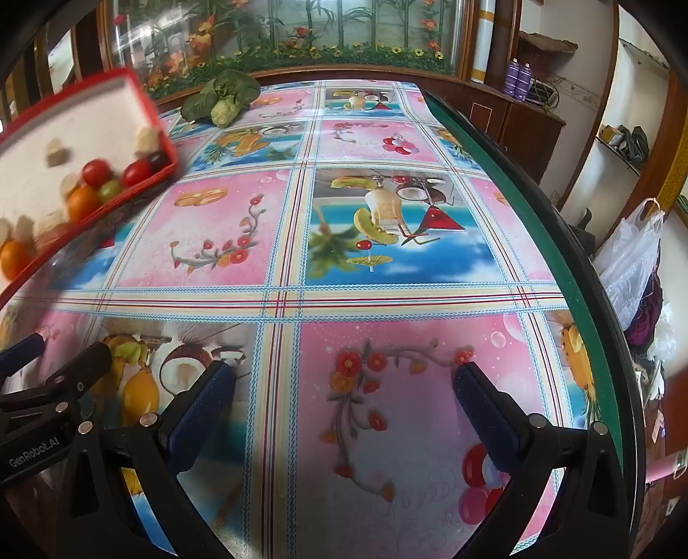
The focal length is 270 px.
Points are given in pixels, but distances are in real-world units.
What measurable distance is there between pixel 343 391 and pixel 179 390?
80 mm

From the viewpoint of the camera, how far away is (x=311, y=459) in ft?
0.295

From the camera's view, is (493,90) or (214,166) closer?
(214,166)

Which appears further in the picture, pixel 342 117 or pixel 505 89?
pixel 505 89

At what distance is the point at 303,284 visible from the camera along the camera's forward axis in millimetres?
142

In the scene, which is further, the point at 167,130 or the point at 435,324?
the point at 167,130

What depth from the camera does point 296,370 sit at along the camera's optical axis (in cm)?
11.4

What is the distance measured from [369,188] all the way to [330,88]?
0.329m

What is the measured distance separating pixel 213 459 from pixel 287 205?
0.551 ft

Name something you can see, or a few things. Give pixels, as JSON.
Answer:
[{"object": "painted bamboo-and-flower glass panel", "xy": [326, 30]}]

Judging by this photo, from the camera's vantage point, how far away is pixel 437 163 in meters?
0.231

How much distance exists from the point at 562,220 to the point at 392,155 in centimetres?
17.9

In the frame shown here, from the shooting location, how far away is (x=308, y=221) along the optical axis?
17.3 cm

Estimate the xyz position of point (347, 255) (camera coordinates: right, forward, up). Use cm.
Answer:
(0.3, 15.5, 1.9)

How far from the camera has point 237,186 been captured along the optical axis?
0.203 metres

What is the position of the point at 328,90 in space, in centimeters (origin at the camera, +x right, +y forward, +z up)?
(-2.3, 37.0, 34.5)

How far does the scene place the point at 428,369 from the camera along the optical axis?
11.3cm

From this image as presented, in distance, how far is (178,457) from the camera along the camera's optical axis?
0.055 metres
